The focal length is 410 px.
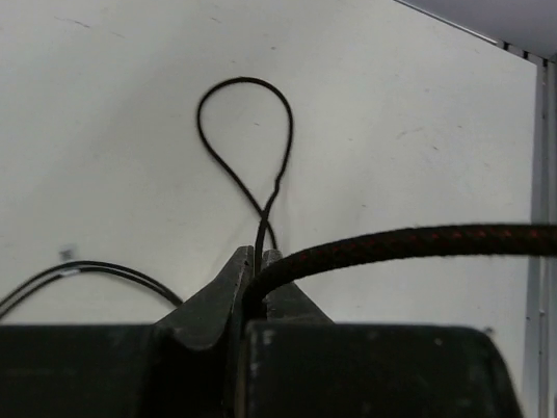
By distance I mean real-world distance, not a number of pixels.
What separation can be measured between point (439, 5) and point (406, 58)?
6.63 inches

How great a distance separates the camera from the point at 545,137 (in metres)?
0.461

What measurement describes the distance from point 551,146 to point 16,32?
560mm

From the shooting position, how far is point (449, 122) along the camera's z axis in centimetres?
43.2

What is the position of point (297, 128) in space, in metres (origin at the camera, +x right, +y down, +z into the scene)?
(0.018, -0.075, 0.380)

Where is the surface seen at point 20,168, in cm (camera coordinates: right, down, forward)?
(-19.2, -3.0, 29.9)

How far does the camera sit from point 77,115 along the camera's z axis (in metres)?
0.334

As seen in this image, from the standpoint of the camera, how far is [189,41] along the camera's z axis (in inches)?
16.14

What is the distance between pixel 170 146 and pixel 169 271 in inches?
4.40

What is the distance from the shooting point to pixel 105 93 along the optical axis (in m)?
0.353

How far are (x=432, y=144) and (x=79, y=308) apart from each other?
345 millimetres

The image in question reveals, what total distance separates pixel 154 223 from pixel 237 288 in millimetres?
214

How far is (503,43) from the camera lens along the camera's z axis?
57.7 cm

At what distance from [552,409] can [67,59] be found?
48.3 centimetres

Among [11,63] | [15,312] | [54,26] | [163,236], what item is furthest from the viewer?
[54,26]

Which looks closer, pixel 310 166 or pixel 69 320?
pixel 69 320

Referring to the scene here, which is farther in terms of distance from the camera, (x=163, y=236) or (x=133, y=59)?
(x=133, y=59)

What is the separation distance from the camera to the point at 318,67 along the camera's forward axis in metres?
0.431

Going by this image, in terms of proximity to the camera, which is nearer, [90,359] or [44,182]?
[90,359]

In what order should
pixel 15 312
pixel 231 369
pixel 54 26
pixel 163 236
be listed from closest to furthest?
pixel 231 369
pixel 15 312
pixel 163 236
pixel 54 26

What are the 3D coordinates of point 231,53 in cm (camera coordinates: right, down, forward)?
(-4.8, -15.8, 41.4)

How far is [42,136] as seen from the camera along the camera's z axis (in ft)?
1.039

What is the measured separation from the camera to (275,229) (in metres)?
0.319
